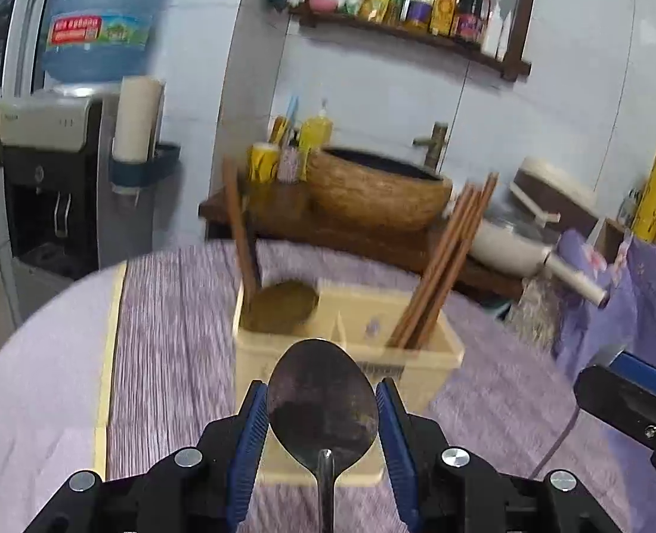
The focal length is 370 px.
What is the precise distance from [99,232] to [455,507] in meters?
0.818

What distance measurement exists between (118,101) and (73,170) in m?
0.165

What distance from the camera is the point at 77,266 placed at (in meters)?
0.697

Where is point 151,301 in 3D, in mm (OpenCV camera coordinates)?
(-229, 43, 434)

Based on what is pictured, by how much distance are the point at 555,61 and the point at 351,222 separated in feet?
3.067

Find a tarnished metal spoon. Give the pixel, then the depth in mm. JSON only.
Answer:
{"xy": [322, 421], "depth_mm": 112}

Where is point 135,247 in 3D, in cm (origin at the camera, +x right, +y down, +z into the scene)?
(-49.7, -5.6, 85.3)

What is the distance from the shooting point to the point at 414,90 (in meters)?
1.054

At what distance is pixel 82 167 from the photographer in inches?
22.73

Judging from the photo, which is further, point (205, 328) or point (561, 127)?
point (561, 127)

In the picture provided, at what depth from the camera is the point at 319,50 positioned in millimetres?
1039

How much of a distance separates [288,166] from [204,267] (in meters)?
0.617

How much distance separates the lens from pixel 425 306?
0.260m

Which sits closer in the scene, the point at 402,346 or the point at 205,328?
the point at 402,346

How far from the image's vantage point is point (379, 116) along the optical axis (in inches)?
43.53

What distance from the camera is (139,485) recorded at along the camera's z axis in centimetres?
6.7

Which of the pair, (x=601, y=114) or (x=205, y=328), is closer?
(x=205, y=328)

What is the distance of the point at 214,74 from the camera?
0.745 meters

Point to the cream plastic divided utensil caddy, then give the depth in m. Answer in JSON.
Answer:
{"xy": [442, 367], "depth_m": 0.213}
